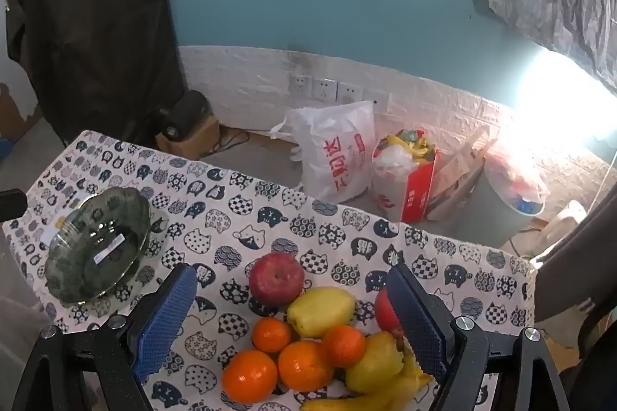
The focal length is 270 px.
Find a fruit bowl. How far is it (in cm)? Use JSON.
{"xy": [97, 248], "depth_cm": 39.3}
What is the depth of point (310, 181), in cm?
83.4
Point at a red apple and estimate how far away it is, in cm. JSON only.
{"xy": [276, 279], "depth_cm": 30.5}
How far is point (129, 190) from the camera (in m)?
0.423
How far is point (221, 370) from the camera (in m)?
0.277
